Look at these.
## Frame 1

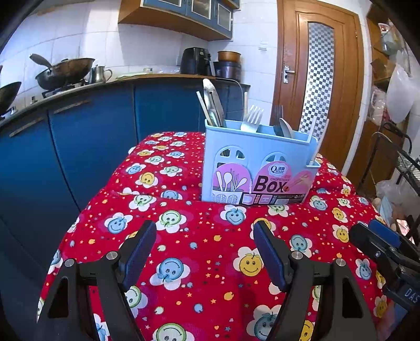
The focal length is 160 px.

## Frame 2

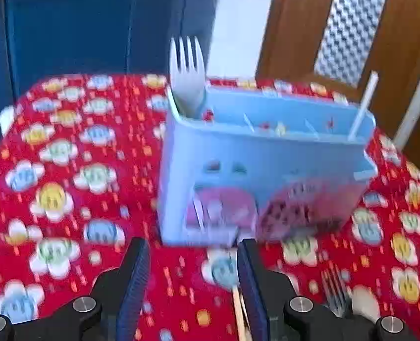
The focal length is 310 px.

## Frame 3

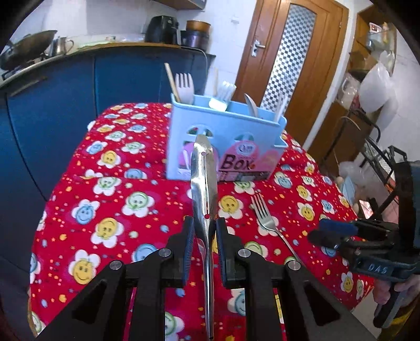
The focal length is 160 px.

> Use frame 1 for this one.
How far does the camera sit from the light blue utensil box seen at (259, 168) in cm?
20.5 cm, roughly.
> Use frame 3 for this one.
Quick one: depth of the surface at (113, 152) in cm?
It's 24.5 cm away.
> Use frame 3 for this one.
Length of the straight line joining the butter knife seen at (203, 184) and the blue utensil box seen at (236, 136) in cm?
About 10.2 cm, straight-line.
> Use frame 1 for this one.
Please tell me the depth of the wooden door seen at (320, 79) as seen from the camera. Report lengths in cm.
Roughly 96.9 cm from the viewpoint.
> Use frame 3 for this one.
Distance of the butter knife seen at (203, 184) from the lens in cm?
That's 12.8 cm.
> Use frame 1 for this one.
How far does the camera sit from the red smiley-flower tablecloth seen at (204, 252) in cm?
Somewhere near 16.8 cm.
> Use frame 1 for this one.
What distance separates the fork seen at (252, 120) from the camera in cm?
It's about 22.7 cm away.
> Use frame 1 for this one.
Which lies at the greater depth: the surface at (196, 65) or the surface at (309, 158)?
I'd go with the surface at (196, 65).
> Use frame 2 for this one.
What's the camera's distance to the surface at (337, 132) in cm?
Roughly 28.4 cm from the viewpoint.
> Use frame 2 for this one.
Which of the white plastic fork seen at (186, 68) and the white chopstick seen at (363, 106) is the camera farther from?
The white chopstick is the farther one.
